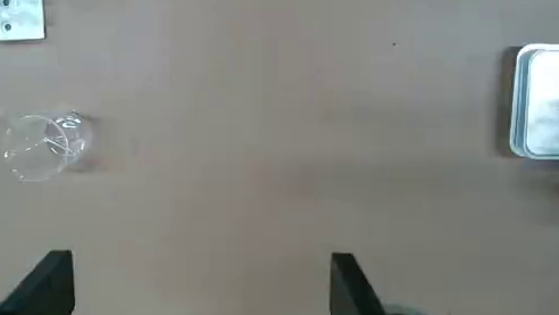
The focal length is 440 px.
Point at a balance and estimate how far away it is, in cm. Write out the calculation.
Position in the image: (550, 105)
Edges: (549, 44), (549, 159)
Size in the image = 159 - 44 = 115 px
True size ≈ 14.8 cm
Distance from the camera = focal length · true size / size in the image = 440 · 14.8 / 115 = 56.6 cm
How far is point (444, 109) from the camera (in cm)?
59.9
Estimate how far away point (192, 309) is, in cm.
63.1
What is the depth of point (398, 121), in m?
0.601
